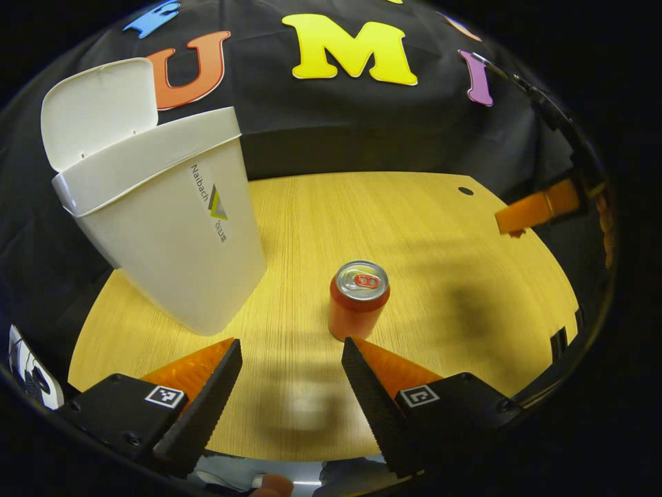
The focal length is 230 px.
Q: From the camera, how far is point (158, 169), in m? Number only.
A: 0.12
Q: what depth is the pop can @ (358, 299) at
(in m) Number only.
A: 0.19
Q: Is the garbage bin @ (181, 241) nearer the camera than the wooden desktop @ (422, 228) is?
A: Yes
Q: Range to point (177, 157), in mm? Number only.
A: 132
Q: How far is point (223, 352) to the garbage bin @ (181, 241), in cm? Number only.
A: 12
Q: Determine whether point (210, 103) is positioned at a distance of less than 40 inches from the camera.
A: Yes
